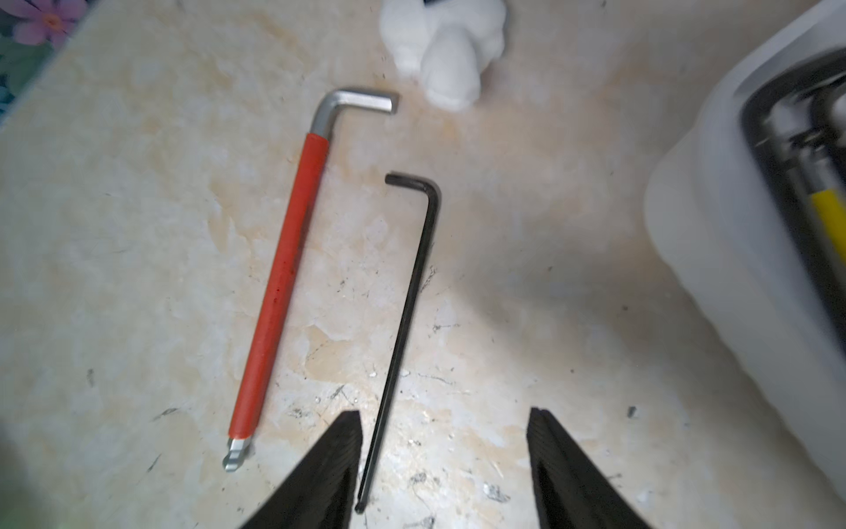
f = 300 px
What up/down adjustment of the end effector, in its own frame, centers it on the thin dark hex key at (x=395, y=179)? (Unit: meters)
up 0.047 meters
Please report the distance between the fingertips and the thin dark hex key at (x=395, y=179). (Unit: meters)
0.134 meters
